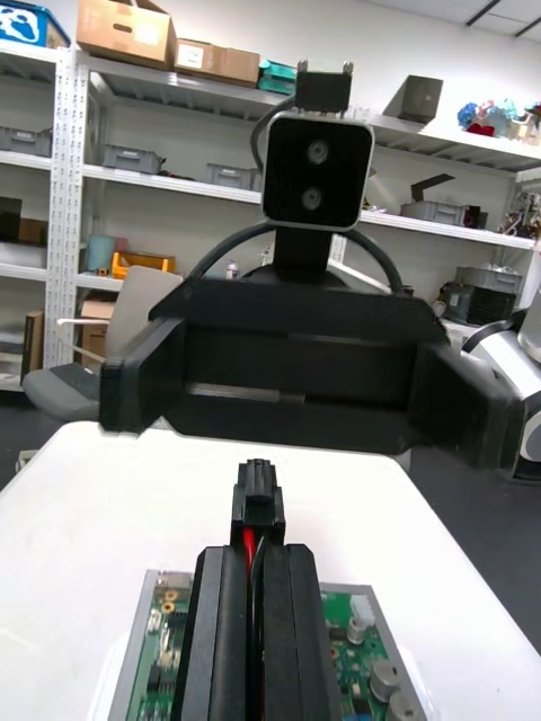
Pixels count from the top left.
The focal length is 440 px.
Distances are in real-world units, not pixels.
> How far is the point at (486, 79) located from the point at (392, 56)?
~0.61 m
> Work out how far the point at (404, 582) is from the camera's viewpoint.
~0.62 m
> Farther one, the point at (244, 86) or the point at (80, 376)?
the point at (244, 86)
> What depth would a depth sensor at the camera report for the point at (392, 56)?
~2.66 m
